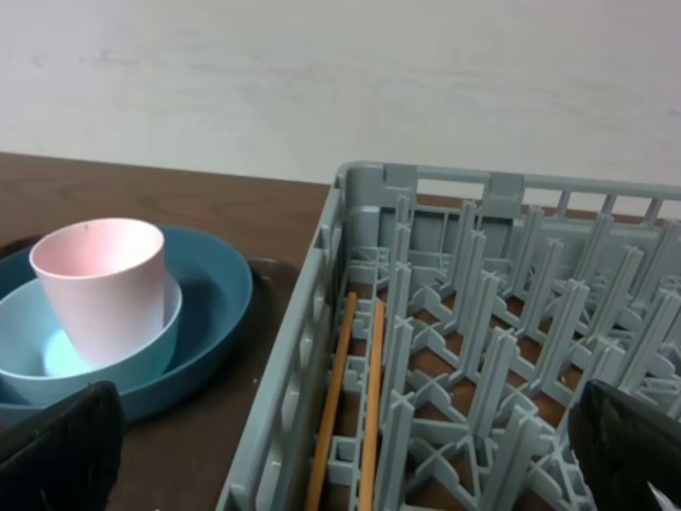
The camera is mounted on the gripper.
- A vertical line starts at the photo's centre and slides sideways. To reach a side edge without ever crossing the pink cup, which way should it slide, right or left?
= right
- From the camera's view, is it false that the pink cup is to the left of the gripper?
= no
